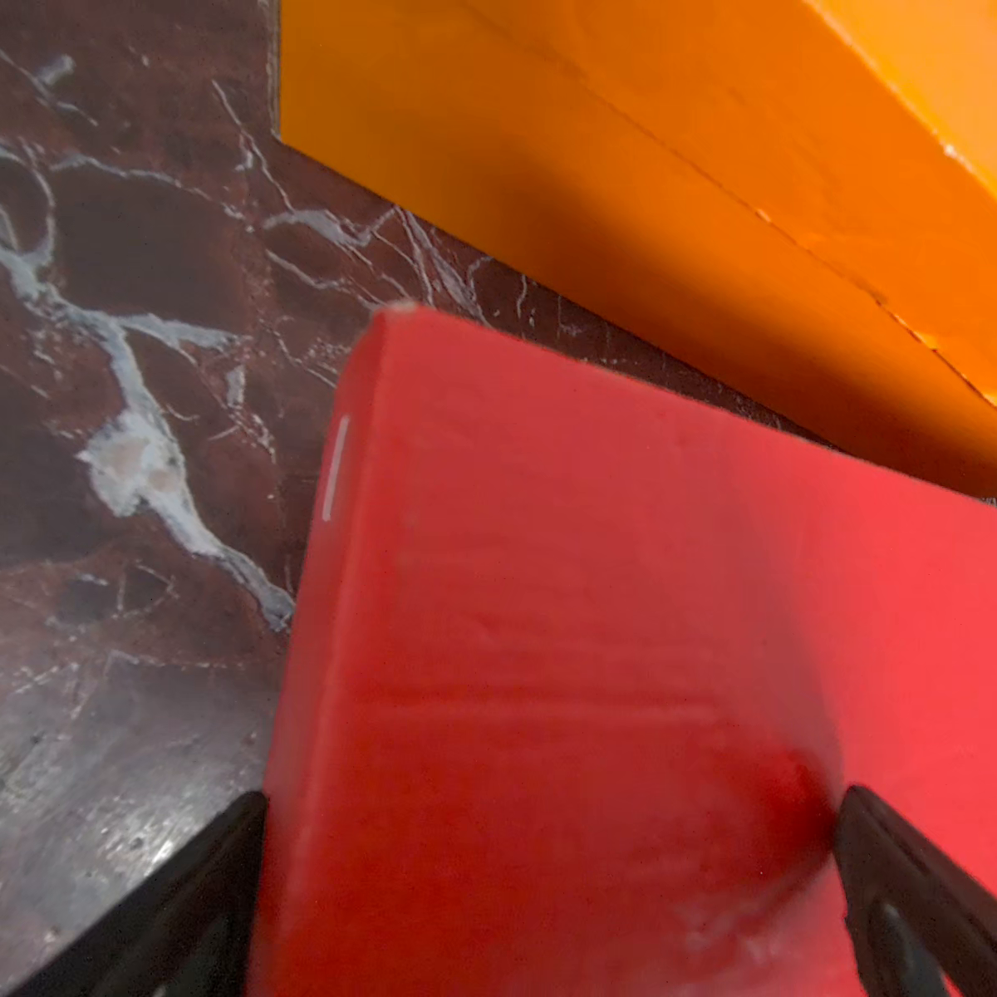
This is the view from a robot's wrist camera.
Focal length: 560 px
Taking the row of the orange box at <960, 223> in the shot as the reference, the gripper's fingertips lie below it.
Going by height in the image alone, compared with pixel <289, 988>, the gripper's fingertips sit higher.
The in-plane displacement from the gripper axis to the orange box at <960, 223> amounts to 8.5 centimetres right and 8.3 centimetres up.
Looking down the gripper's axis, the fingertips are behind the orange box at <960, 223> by 6.6 centimetres.
